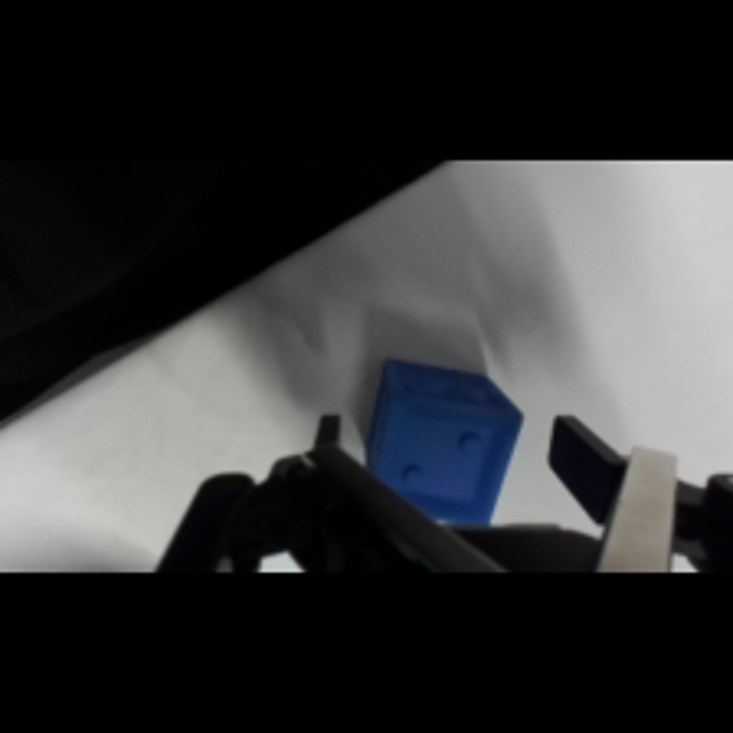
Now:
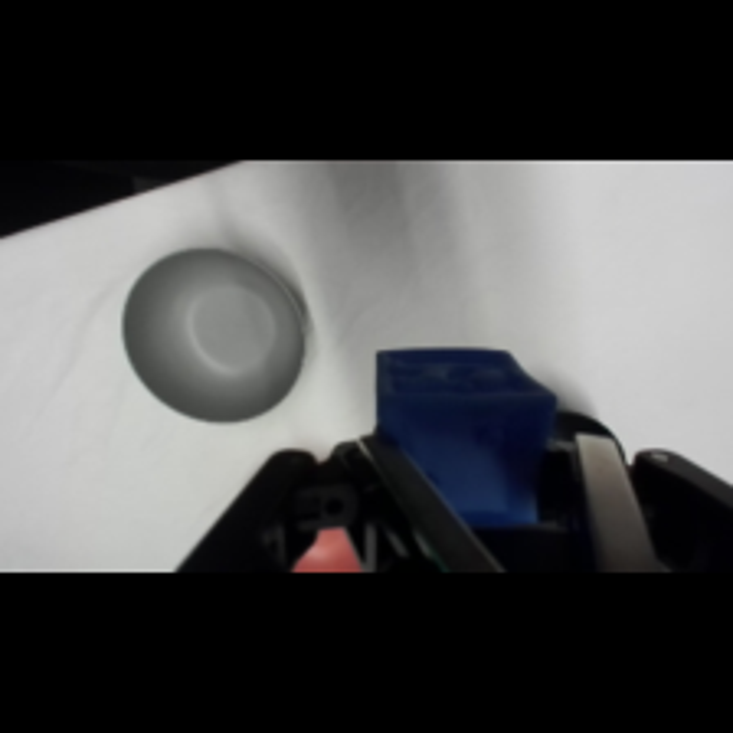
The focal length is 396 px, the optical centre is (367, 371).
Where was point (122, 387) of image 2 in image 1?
out of view
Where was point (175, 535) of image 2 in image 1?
out of view
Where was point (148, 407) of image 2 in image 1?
out of view
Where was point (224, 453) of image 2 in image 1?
out of view
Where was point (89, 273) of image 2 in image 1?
out of view
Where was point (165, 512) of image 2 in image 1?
out of view
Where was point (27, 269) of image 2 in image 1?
out of view
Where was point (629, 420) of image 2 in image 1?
out of view
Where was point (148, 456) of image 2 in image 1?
out of view
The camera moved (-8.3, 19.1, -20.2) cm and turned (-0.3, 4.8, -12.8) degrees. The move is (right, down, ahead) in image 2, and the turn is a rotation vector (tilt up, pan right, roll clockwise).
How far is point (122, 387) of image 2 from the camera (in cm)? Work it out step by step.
Same point in image 1: out of view, so can't triangulate
Depth ~ 45.7 cm
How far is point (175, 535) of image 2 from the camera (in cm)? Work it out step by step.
Same point in image 1: out of view, so can't triangulate
Depth ~ 51.6 cm
